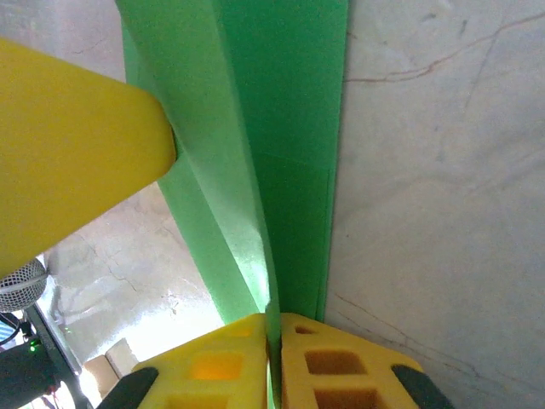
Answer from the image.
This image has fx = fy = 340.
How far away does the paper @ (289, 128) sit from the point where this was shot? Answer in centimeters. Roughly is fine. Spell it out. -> seven centimetres
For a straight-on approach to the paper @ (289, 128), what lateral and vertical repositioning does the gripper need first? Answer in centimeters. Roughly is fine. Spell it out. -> right by zero centimetres, up by five centimetres
